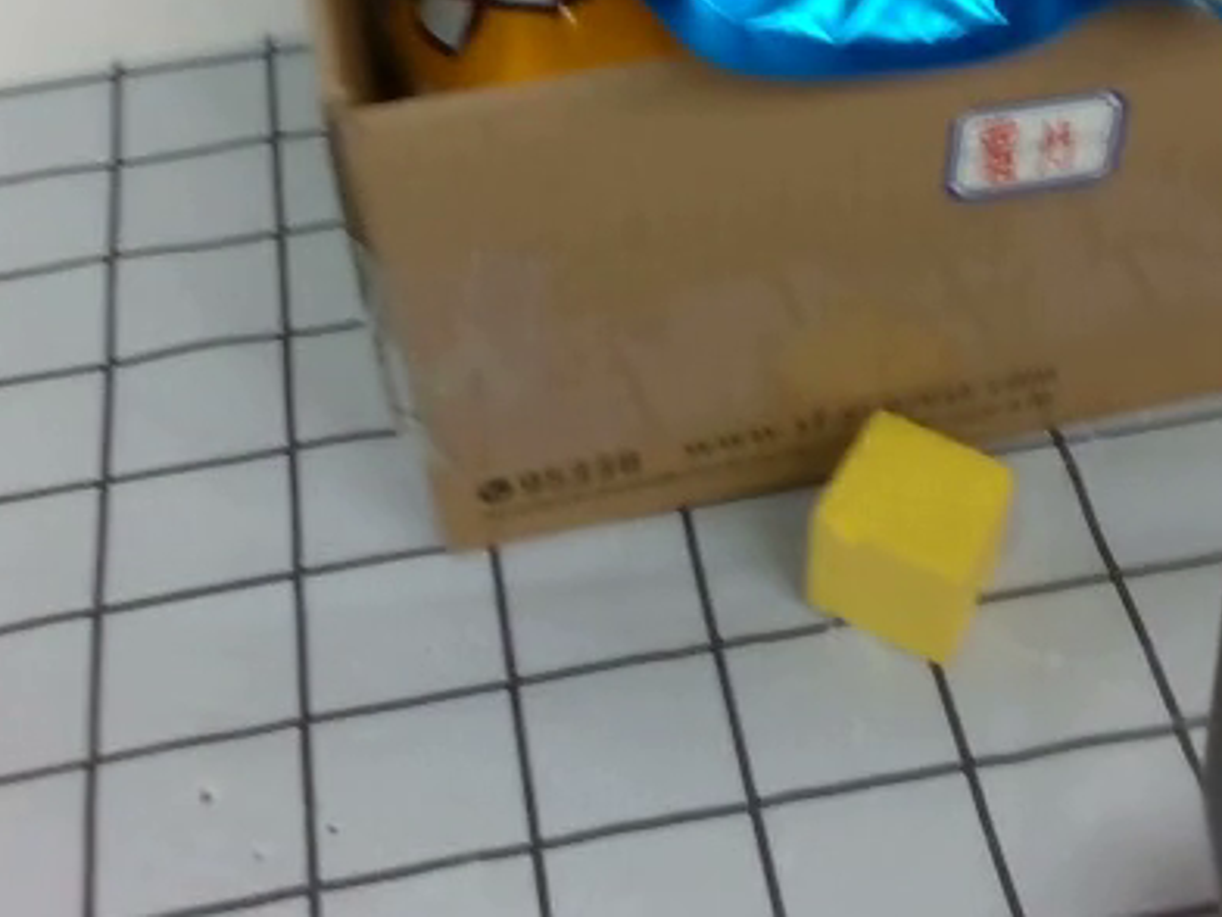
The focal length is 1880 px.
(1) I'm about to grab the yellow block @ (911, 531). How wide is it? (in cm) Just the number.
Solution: 4.3
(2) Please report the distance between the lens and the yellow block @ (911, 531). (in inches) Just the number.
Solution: 16.7
